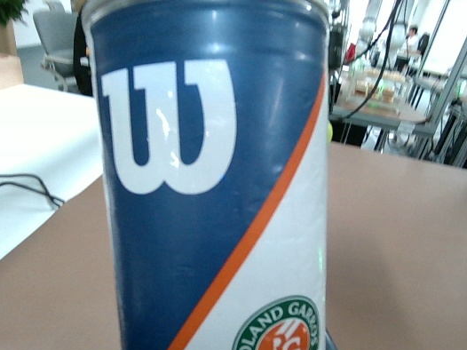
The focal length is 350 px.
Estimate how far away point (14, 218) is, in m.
0.626
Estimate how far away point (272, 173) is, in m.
0.091
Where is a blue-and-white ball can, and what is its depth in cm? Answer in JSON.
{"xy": [215, 204], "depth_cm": 8.9}
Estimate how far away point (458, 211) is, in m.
0.955
